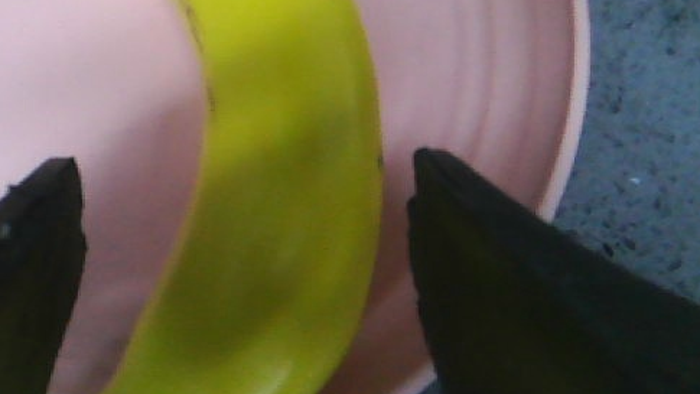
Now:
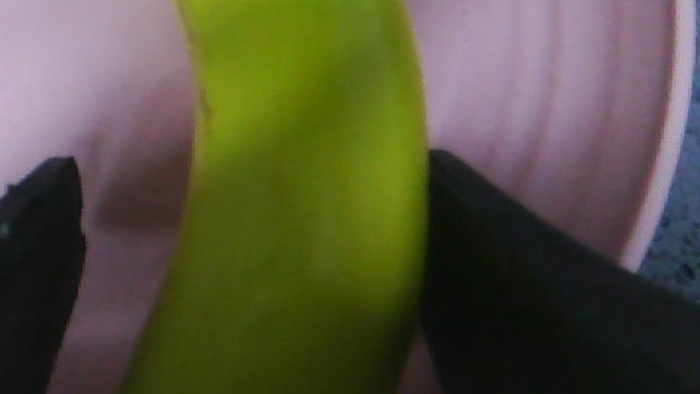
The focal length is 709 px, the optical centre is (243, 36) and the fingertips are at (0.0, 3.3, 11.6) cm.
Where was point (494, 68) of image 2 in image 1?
[443, 85]
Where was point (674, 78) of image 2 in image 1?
[575, 77]
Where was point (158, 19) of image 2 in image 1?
[177, 52]
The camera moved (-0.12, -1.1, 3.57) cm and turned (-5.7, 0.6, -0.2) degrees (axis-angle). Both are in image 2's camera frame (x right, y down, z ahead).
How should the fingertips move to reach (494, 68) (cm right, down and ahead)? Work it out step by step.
Same point in image 1: (443, 85)
Lens distortion: small
With the camera's turn undone = (443, 85) rotated by (5.7, -0.6, 0.2) degrees = (435, 15)
Parallax in x = 435 - 494 = -59 px
Pixels from centre = 435 - 243 = 192 px
Depth = (focal length × move right - pixels from centre × move ahead) / parallax = (709 × (-0.12) - 192 × 3.57) / (-59) = (-85.08 - 685.44) / (-59) = -770.52 / (-59) = 13.1 cm
Right of the camera = (x - centre x) × depth / focal length = (494 - 243) × 13.1 / 709 = 4.6 cm
Down from the camera = (y - centre y) × depth / focal length = (68 - 36) × 13.1 / 709 = 0.6 cm
Offset = (right, down, depth) - fingertips = (4.6, 0.6, 13.1) - (0.0, 3.3, 11.6) = (4.6, -2.7, 1.5) cm
Between the fingers? no
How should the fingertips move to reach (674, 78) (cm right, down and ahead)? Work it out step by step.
Same point in image 1: (575, 77)
Lens distortion: small
With the camera's turn undone = (575, 77) rotated by (5.7, -0.6, 0.2) degrees = (566, 8)
Parallax in x = 566 - 674 = -108 px
Pixels from centre = 566 - 243 = 323 px
Depth = (focal length × move right - pixels from centre × move ahead) / parallax = (709 × (-0.12) - 323 × 3.57) / (-108) = (-85.08 - 1153.11) / (-108) = -1238.19 / (-108) = 11.5 cm
Right of the camera = (x - centre x) × depth / focal length = (674 - 243) × 11.5 / 709 = 7.0 cm
Down from the camera = (y - centre y) × depth / focal length = (78 - 36) × 11.5 / 709 = 0.7 cm
Offset = (right, down, depth) - fingertips = (7.0, 0.7, 11.5) - (0.0, 3.3, 11.6) = (7.0, -2.6, -0.1) cm
Between the fingers? no
